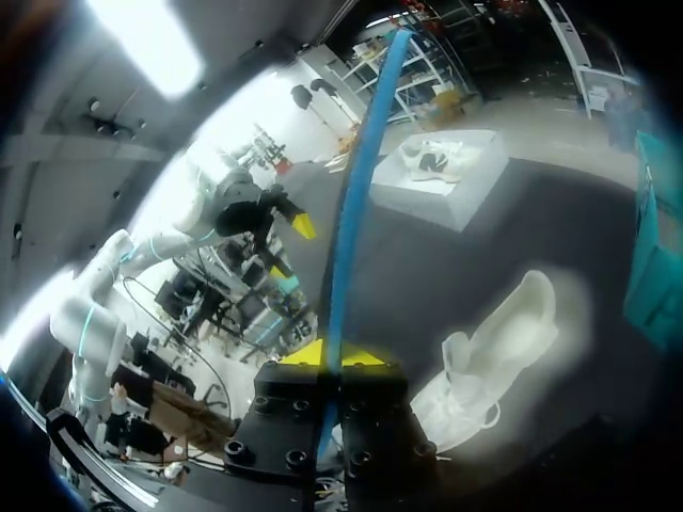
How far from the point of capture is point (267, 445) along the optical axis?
0.156ft

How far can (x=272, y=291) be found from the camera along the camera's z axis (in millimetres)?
2179

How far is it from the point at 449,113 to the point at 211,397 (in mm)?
4770

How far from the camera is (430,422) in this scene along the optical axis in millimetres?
197

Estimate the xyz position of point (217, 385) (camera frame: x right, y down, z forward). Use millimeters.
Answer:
(-1397, 1507, 2104)

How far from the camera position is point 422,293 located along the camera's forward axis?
0.416 metres

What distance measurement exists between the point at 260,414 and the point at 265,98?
4.911 m

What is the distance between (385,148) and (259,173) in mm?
2329

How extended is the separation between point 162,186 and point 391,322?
4.620 metres

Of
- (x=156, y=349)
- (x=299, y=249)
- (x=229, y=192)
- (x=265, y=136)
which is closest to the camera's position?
(x=229, y=192)

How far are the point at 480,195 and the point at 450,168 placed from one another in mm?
139

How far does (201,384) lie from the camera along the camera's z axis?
243.6 centimetres

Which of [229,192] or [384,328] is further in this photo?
[384,328]

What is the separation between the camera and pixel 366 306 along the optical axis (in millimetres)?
498

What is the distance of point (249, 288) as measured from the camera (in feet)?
6.871

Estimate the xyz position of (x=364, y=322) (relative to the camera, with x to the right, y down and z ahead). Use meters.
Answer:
(0.064, 0.138, 0.471)

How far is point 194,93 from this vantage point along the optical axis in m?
2.844

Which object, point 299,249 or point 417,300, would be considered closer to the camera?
point 417,300

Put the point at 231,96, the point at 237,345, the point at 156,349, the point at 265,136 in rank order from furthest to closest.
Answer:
the point at 231,96 → the point at 156,349 → the point at 237,345 → the point at 265,136

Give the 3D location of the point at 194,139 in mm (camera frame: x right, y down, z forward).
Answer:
(-2648, -2264, 3217)

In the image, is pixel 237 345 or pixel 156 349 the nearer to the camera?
pixel 237 345

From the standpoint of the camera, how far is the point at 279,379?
7.0 centimetres

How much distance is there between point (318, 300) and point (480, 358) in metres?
0.470
